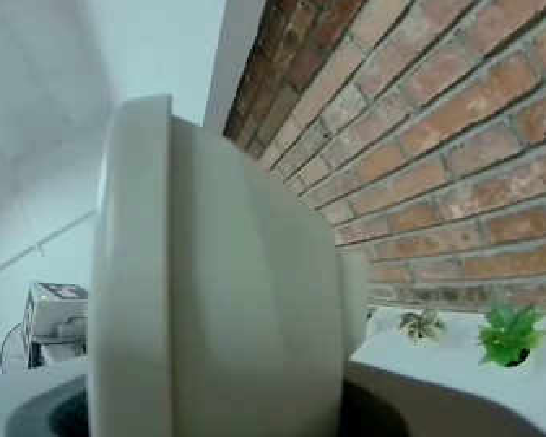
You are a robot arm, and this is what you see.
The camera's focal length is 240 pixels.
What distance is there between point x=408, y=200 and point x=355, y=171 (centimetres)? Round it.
12 cm

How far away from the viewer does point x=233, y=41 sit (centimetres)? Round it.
42 cm

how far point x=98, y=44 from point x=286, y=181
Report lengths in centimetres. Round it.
153 cm

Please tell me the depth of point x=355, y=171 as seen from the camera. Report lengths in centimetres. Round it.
51 cm

